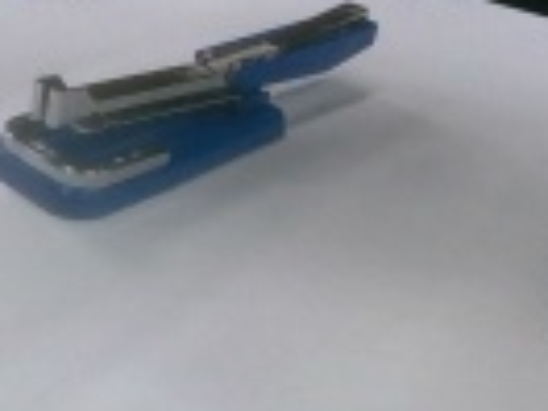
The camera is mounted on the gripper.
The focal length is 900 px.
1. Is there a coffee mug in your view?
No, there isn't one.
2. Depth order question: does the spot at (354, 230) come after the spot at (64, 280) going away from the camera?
yes
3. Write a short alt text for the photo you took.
A blue stapler lies opened up on a plain white surface.
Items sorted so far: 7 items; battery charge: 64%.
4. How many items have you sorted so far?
7 items.
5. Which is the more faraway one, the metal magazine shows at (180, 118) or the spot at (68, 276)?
the metal magazine shows at (180, 118)
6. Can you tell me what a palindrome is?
A palindrome is a word or phrase that reads the same forwards and backwards, such as 'level'.
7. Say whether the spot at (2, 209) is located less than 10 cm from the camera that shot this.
no
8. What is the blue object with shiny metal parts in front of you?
A stapler.
